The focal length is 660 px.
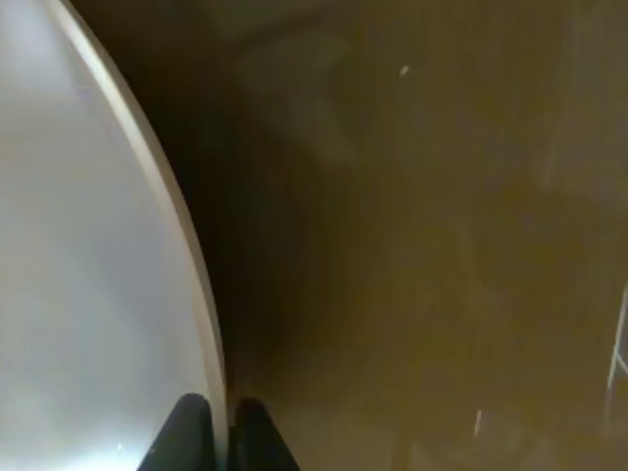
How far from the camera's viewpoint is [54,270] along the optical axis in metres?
0.10

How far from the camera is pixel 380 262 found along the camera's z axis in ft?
0.34

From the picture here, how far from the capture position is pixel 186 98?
101 mm

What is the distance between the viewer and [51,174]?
0.319ft

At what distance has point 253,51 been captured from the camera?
0.321 feet

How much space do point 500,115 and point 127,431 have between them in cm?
7.7

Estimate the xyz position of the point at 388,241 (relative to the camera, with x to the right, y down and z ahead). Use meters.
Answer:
(0.011, 0.001, 0.103)

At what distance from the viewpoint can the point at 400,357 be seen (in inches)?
4.27

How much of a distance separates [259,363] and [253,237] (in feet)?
0.07

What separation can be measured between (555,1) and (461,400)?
0.197 feet

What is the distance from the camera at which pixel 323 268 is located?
106 mm

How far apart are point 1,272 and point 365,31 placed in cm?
6.9

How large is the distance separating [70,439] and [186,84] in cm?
6.4

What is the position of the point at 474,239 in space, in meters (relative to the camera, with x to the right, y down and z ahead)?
(0.023, 0.000, 0.101)

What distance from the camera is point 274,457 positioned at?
76mm

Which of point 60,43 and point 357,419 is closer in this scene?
point 60,43

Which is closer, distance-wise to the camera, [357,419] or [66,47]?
[66,47]

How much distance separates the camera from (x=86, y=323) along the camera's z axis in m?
0.10

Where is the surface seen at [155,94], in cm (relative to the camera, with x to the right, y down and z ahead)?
(-2.5, -2.2, 10.2)

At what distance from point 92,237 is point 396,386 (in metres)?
0.05
